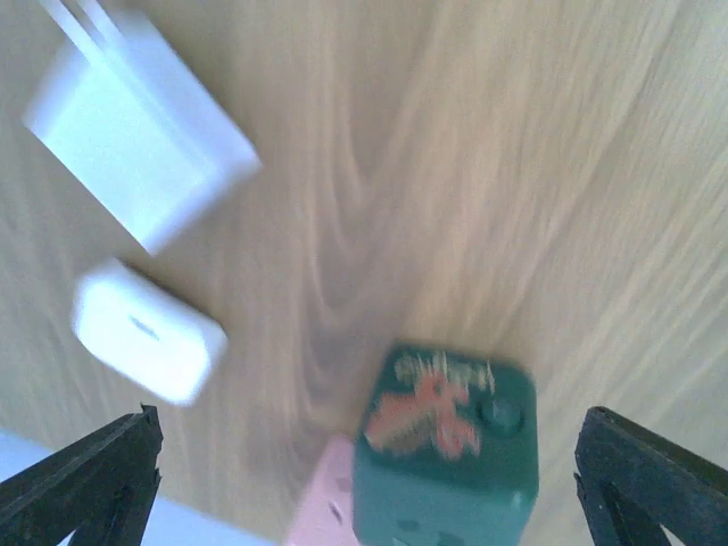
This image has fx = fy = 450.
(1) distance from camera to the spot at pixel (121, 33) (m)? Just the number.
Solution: 0.124
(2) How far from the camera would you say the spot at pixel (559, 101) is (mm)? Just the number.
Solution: 119
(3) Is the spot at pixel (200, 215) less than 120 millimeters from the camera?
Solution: no
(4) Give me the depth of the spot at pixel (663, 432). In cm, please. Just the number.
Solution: 16.8
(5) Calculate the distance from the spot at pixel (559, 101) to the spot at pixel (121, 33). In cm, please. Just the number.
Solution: 12.2
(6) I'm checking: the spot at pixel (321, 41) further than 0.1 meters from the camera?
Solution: yes
